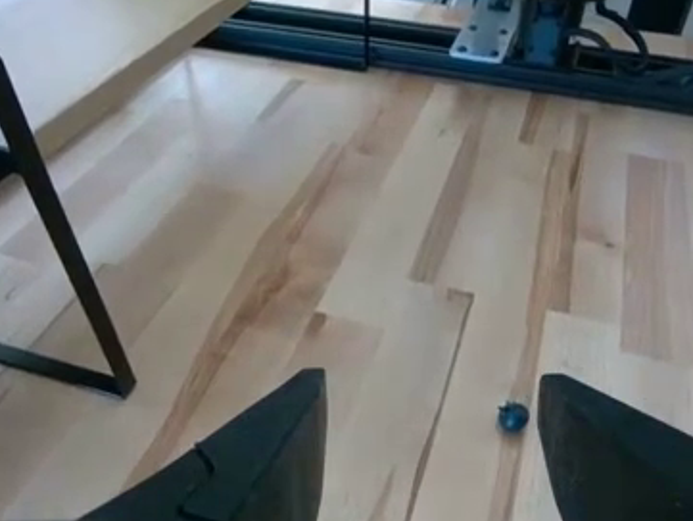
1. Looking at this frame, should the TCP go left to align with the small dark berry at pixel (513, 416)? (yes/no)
no
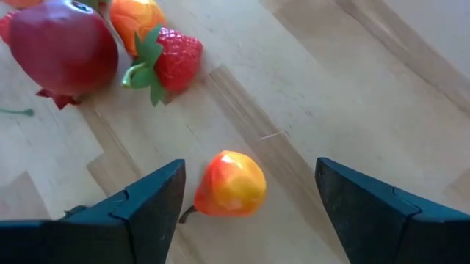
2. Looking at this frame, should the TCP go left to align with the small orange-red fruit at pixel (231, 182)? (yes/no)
yes
